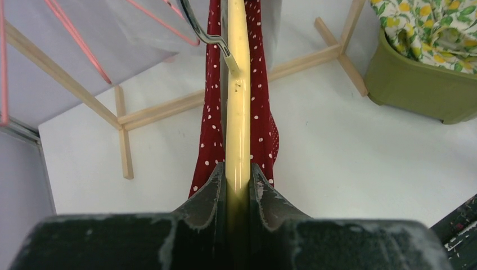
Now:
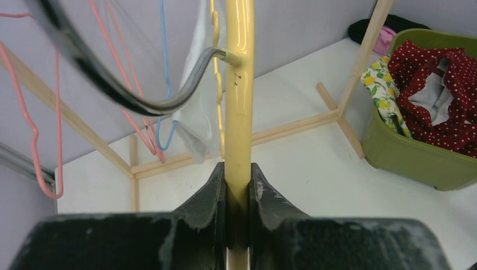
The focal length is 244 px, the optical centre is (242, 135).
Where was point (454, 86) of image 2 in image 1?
out of view
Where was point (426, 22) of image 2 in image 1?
out of view
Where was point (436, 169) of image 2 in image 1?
[445, 98]
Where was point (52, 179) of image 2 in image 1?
[37, 137]
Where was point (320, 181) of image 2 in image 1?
[320, 121]
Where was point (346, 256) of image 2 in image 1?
on the gripper
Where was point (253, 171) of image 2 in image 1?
on the gripper
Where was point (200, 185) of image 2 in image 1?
[193, 132]
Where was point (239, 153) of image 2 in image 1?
moved
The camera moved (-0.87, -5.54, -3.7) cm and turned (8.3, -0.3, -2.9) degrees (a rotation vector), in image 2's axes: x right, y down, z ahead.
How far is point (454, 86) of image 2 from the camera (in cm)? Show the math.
Match in image 1: out of view, so can't triangulate
Depth: about 42.5 cm
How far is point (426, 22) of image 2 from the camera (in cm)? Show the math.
Match in image 1: out of view, so can't triangulate
Depth: about 75.3 cm
